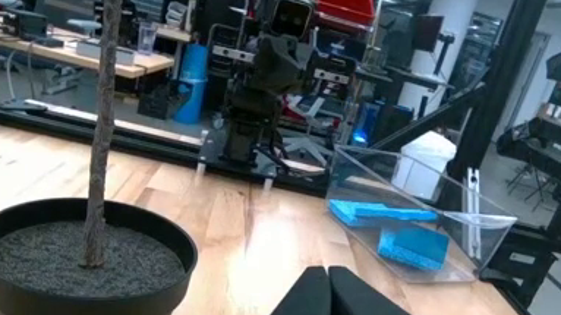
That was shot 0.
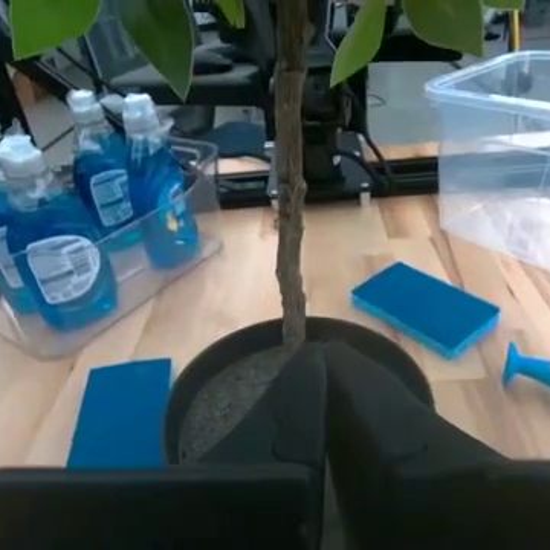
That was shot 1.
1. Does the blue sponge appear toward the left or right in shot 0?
right
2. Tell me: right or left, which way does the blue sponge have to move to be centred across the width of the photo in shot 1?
left
